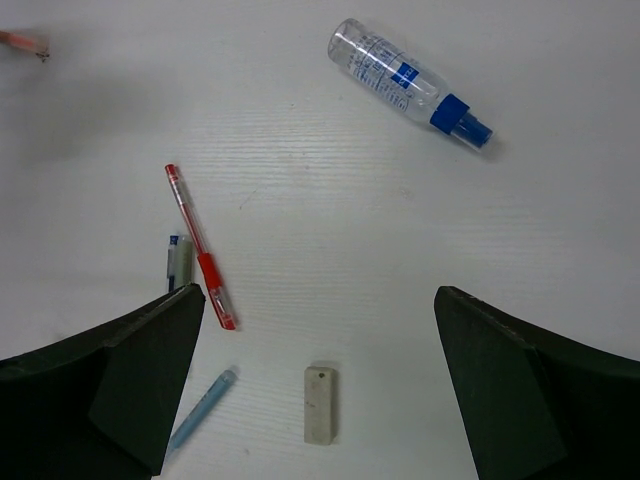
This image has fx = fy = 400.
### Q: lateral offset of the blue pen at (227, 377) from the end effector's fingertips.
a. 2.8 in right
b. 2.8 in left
b

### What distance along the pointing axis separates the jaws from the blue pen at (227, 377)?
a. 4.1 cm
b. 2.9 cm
a

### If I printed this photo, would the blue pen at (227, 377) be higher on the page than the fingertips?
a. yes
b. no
b

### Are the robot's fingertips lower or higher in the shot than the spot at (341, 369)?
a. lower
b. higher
b

